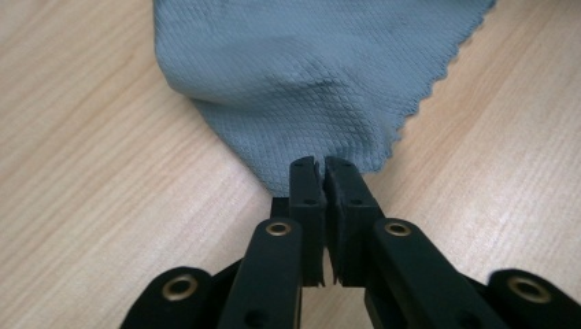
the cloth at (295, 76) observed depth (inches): 4
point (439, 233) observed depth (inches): 5
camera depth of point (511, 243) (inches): 5
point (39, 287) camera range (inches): 5
